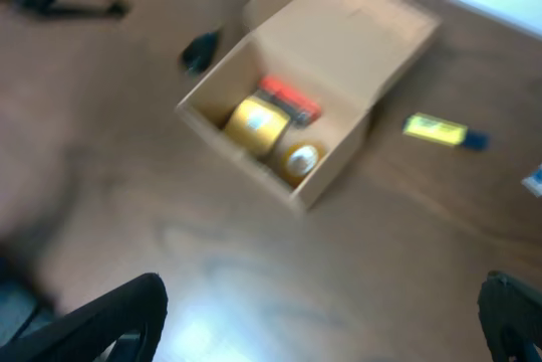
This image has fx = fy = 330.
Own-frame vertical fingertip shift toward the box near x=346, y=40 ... up
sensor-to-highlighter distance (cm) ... 46.0
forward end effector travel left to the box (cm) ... 39.0
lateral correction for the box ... right
